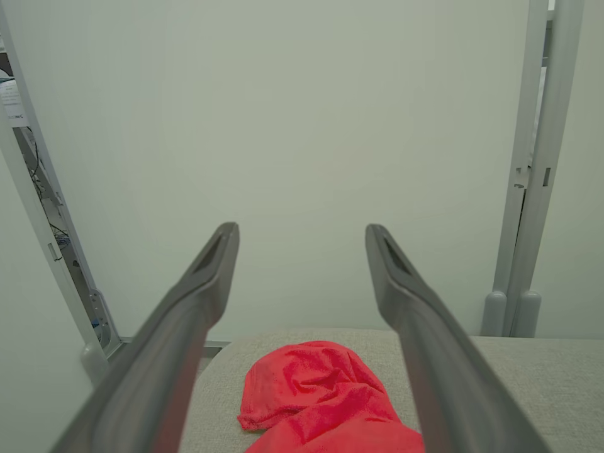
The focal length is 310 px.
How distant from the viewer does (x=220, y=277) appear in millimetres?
84

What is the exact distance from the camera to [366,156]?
0.583 meters

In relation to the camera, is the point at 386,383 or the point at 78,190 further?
the point at 78,190

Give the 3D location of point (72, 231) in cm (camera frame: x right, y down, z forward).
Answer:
(-57.2, 1.4, 74.2)

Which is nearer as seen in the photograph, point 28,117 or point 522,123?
point 522,123

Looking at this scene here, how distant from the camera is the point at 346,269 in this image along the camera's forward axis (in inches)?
26.90

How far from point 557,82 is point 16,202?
895 mm

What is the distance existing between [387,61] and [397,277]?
0.535 metres

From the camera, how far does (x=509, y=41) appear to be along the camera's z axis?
0.479 meters

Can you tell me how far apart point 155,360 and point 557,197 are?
28.00 inches

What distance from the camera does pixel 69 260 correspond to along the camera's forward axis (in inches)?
29.70

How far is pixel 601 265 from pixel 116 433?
82.7cm

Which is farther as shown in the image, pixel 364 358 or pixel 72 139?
pixel 72 139

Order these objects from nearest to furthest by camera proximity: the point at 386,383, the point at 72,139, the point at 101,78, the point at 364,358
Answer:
the point at 386,383 < the point at 364,358 < the point at 101,78 < the point at 72,139

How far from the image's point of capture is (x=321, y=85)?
1.787ft

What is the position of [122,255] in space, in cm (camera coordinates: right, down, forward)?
(-44.9, 7.2, 75.5)

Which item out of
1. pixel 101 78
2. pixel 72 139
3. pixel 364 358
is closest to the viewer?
pixel 364 358

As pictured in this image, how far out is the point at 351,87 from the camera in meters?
0.539

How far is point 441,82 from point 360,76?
0.447 feet

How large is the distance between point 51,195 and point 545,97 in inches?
40.33

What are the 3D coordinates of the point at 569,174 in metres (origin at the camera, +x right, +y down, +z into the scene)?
(0.476, -0.092, 0.544)

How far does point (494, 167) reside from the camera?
0.558 m

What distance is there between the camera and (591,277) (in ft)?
2.005
